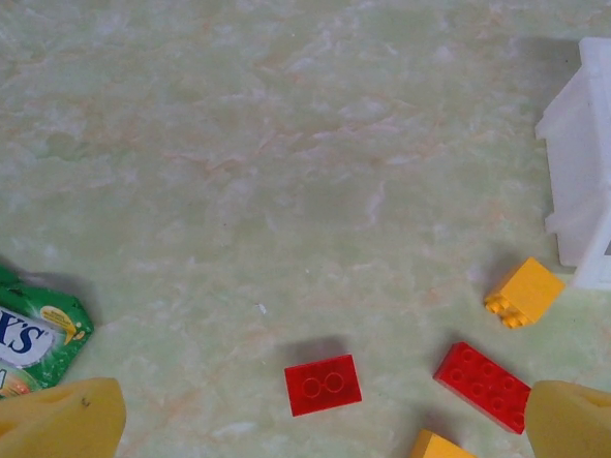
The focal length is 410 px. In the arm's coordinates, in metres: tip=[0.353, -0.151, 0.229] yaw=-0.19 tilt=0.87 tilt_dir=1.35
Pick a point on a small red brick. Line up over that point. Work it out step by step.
Small red brick: at (323, 384)
Going straight down, the gripper lands at: (314, 390)
Offset right in the picture ≈ 0.006 m
Offset up in the picture ≈ 0.004 m
Picture right, in the arm's axes = (cos(yaw), sin(yaw)) = (cos(-0.19), sin(-0.19)) = (0.982, -0.189)
Picture up, in the arm's axes = (-sin(yaw), cos(yaw)) = (0.189, 0.982)
Move = offset right × picture right + offset up × picture up = 0.006 × (0.982, -0.189) + 0.004 × (0.189, 0.982) = (0.007, 0.003) m
Goal = tip + move = (0.353, -0.151) + (0.007, 0.003) = (0.360, -0.148) m
Length of the move = √(0.007² + 0.003²) = 0.008 m
Already lined up (within 0.02 m)? 0.008 < 0.02, so yes
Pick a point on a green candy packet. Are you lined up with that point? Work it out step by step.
Green candy packet: at (25, 341)
Going straight down, the gripper lands at: (314, 390)
Offset right in the picture ≈ -0.204 m
Offset up in the picture ≈ 0.028 m
Picture right, in the arm's axes = (cos(yaw), sin(yaw)) = (cos(-0.19), sin(-0.19)) = (0.982, -0.189)
Picture up, in the arm's axes = (-sin(yaw), cos(yaw)) = (0.189, 0.982)
Move = offset right × picture right + offset up × picture up = -0.204 × (0.982, -0.189) + 0.028 × (0.189, 0.982) = (-0.195, 0.066) m
Goal = tip + move = (0.353, -0.151) + (-0.195, 0.066) = (0.158, -0.085) m
Length of the move = √((-0.195)² + 0.066²) = 0.206 m
Lined up (within 0.02 m)? 0.206 ≥ 0.02, so no
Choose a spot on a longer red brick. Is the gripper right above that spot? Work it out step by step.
Longer red brick: at (482, 386)
Going straight down, the gripper lands at: (314, 390)
Offset right in the picture ≈ 0.115 m
Offset up in the picture ≈ 0.005 m
Picture right, in the arm's axes = (cos(yaw), sin(yaw)) = (cos(-0.19), sin(-0.19)) = (0.982, -0.189)
Picture up, in the arm's axes = (-sin(yaw), cos(yaw)) = (0.189, 0.982)
Move = offset right × picture right + offset up × picture up = 0.115 × (0.982, -0.189) + 0.005 × (0.189, 0.982) = (0.114, -0.017) m
Goal = tip + move = (0.353, -0.151) + (0.114, -0.017) = (0.467, -0.168) m
Length of the move = √(0.114² + (-0.017)²) = 0.115 m
Lined up (within 0.02 m)? 0.115 ≥ 0.02, so no
